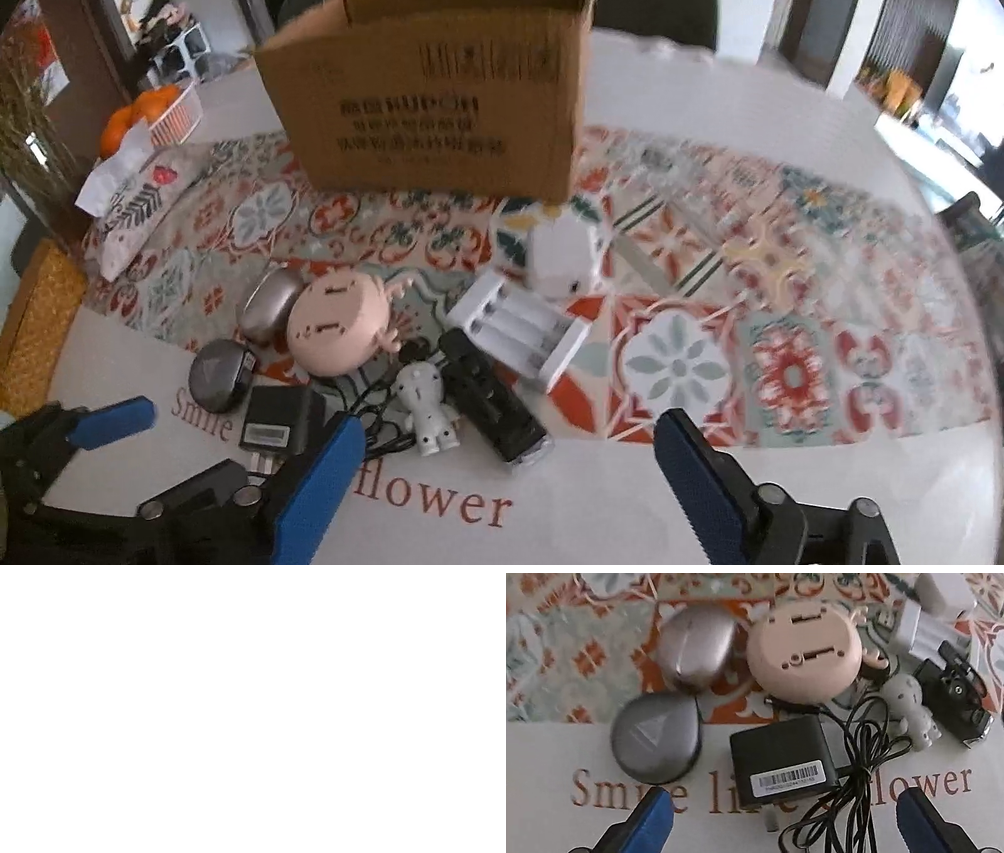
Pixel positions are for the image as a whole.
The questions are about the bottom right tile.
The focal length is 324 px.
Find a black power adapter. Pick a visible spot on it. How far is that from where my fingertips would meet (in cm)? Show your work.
Where the fingertips would meet: pixel (784, 788), depth ≈ 13.1 cm
Black power adapter: pixel (783, 760), depth ≈ 16.6 cm
Forward = object depth - fingertip depth = 16.6 - 13.1 = 3.5 cm
Right of the fingertips ≈ 0.0 cm
Down from the fingertips ≈ -0.6 cm
Total distance = sqrt(forward^2 + right^2 + down^2) = sqrt(3.5^2 + 0.0^2 + (-0.6)^2) = 3.6 cm
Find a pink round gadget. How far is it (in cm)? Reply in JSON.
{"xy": [804, 652], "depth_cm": 18.5}
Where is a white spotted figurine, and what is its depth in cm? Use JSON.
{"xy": [912, 710], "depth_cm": 19.3}
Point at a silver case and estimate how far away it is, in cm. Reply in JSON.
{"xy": [696, 647], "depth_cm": 18.7}
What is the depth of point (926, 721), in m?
0.19
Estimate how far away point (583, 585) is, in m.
0.23
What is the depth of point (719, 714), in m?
0.20
